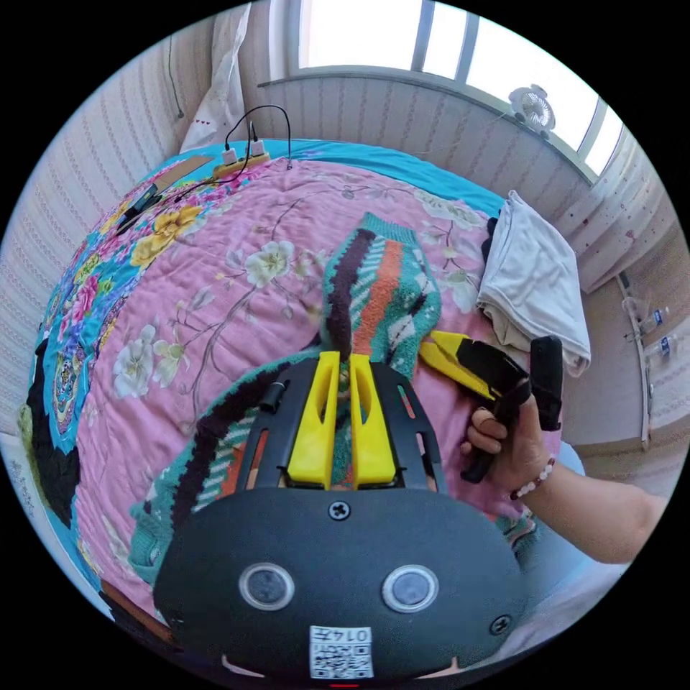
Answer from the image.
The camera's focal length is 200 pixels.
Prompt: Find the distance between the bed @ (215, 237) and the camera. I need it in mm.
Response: Roughly 300mm.

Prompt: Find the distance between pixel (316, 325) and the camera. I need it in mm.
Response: Roughly 248mm.

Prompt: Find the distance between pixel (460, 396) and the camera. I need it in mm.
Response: Roughly 223mm.

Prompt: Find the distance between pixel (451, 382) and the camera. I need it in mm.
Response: Roughly 228mm.

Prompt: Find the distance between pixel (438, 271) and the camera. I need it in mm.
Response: Roughly 293mm.

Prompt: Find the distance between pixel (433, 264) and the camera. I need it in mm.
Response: Roughly 298mm.

